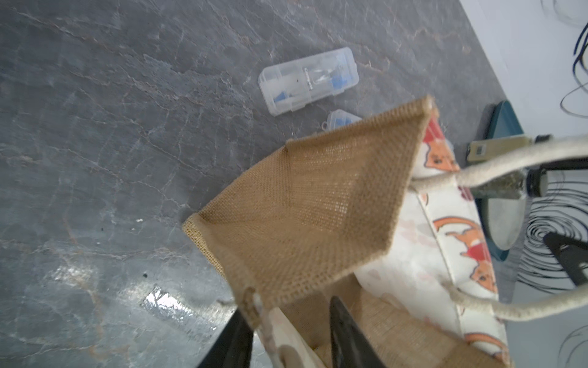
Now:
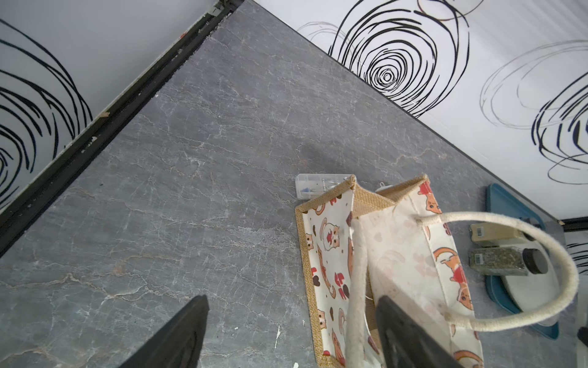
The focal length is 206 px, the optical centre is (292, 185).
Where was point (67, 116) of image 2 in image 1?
out of view
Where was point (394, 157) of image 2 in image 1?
[413, 27]
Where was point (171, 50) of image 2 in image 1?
out of view
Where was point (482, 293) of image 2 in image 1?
hidden
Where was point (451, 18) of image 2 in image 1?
out of view
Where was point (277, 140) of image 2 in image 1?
out of view
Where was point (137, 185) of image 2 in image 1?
out of view
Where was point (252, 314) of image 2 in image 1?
[170, 203]
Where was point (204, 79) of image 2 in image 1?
out of view
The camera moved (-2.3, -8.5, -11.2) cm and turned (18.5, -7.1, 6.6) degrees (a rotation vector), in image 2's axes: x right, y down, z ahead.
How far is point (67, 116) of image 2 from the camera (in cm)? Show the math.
Match in image 1: out of view, so can't triangulate
Estimated depth ≈ 29.2 cm
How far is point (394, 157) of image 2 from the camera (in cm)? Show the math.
Match in image 1: (413, 27)
Lens distortion: small, but non-square pixels can throw off triangulation
Estimated depth ≈ 47.9 cm
